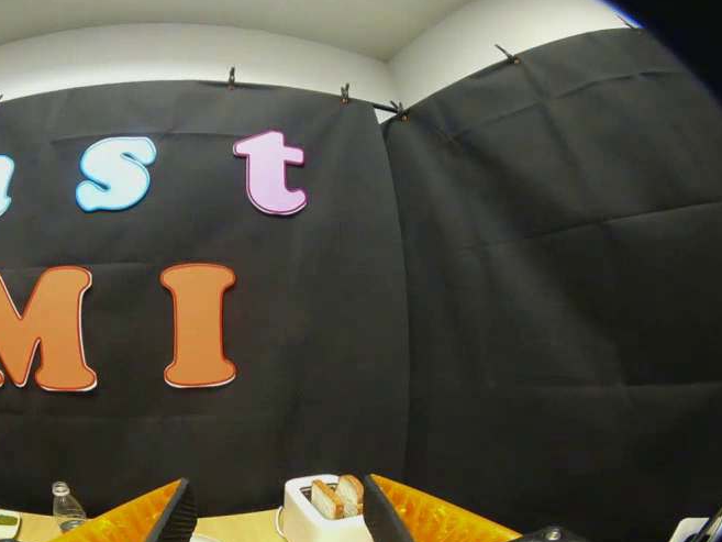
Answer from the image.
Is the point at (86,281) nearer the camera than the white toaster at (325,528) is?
no
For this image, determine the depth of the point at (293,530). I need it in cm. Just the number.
45.6
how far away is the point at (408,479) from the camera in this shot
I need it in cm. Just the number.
78.2
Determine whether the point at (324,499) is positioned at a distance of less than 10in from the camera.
no
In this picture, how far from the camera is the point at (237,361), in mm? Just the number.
704
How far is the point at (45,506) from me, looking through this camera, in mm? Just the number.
387
